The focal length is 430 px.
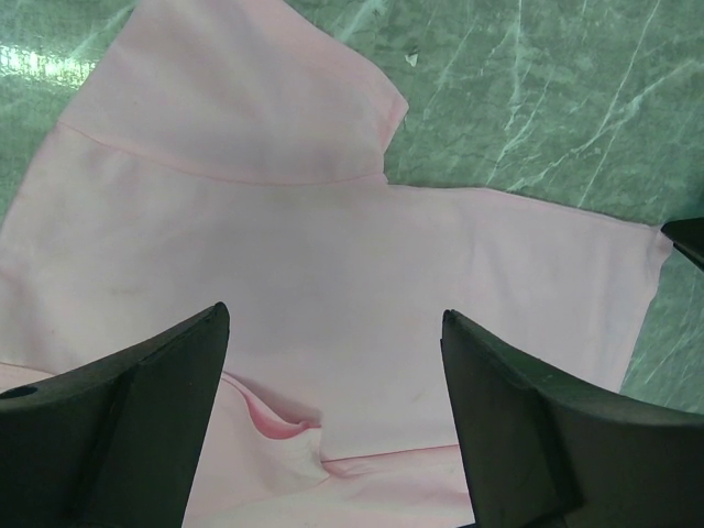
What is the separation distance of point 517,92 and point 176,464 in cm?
32.3

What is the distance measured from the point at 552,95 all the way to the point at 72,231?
1.124 ft

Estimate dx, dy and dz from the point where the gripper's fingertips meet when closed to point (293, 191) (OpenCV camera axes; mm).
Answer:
(-30, -64, 120)

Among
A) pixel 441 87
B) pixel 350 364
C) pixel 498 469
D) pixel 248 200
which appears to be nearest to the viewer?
pixel 498 469

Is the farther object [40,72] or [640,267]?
[640,267]

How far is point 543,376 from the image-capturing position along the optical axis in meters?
0.09

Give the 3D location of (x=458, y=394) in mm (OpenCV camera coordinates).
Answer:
(32, 38, 128)

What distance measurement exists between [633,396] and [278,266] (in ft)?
1.60

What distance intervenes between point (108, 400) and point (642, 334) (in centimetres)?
56.3

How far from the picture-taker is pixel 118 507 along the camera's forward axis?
0.271 feet

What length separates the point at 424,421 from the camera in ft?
1.24

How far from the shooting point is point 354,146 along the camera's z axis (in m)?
0.28

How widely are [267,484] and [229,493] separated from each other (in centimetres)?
2.9

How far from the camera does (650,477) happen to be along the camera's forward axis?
0.166 feet

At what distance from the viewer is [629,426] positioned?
0.05 meters

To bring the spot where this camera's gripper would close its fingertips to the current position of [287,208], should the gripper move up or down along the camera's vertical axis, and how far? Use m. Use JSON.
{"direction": "up", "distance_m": 0.054}

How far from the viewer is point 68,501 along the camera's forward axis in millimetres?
70

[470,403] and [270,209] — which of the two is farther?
[270,209]

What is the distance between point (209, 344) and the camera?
13.2 cm

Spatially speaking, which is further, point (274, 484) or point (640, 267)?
point (640, 267)

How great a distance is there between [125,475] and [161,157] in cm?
18.8

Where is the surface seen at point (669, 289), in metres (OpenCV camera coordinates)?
(0.365, 0.026, 0.487)

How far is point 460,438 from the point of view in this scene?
0.13 metres

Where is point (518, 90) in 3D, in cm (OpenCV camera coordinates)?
(12.5, -13.1, 31.7)

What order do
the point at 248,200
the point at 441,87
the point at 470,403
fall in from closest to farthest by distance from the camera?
the point at 470,403 → the point at 248,200 → the point at 441,87

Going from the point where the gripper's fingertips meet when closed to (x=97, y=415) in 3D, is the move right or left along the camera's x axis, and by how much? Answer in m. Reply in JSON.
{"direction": "left", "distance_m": 0.038}

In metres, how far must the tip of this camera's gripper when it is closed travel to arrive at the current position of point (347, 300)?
0.16
